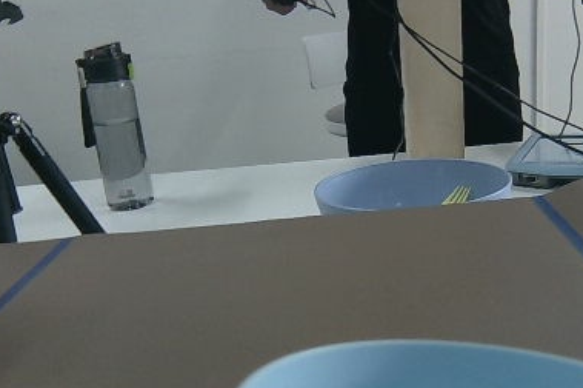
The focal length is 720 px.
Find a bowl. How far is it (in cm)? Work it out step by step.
Location: (399, 183)
Edges: (314, 191), (508, 175)
Apparent span = √((508 - 314)² + (191 - 175)²) = 195 px
Real span ≈ 19.7 cm
Distance from the camera = focal length × real span / apparent span = 720 × 19.7 / 195 = 72.7 cm
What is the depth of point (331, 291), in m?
0.461
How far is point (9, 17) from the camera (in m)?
0.776
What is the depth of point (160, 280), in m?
0.501
